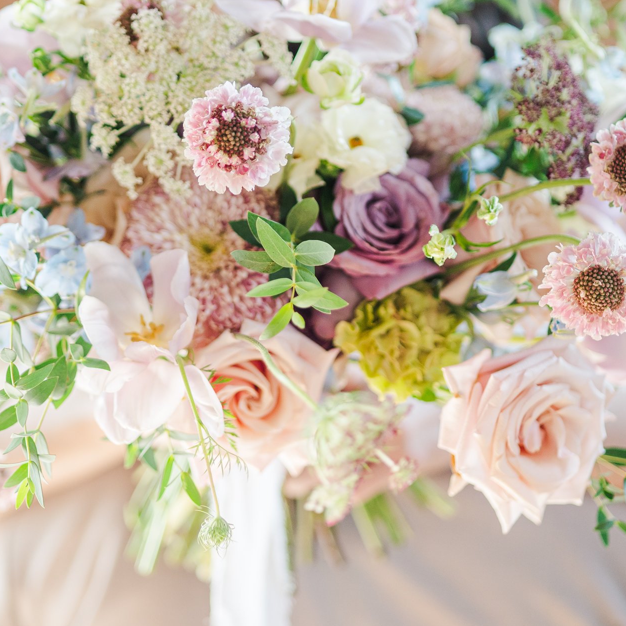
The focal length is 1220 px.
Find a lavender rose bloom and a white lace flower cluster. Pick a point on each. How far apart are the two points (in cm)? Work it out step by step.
Lavender rose bloom: pixel (388, 228), depth ≈ 62.3 cm
White lace flower cluster: pixel (163, 77), depth ≈ 60.3 cm
Difference across the image ≈ 13.5 cm
Depth difference = 62.3 − 60.3 = 2.0 cm
Distance = √(difference across the image² + depth difference²) = √(13.5² + 2.0²) = 13.6 cm
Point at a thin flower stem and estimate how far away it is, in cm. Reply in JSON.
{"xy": [201, 437], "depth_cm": 57.5}
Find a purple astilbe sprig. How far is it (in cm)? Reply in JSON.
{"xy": [553, 111], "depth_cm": 62.3}
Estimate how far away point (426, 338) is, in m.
0.639
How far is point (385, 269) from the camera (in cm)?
62.8
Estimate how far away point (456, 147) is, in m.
0.682
